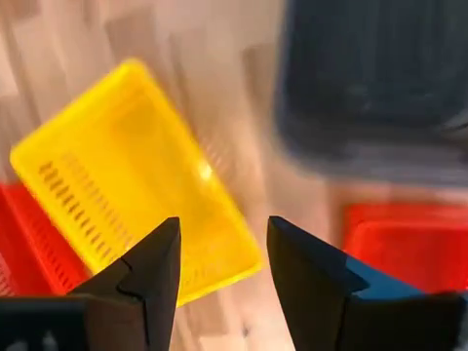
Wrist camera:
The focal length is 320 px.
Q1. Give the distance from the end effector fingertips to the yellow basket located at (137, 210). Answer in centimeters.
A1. Roughly 17.1 centimeters.

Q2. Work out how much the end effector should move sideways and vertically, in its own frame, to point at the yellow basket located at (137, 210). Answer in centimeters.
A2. Left by 5.9 centimeters, down by 6.5 centimeters.

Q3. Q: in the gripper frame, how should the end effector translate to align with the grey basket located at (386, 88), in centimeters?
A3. Right by 11.9 centimeters, up by 3.7 centimeters.

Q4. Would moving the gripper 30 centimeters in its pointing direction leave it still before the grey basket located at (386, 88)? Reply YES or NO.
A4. NO.

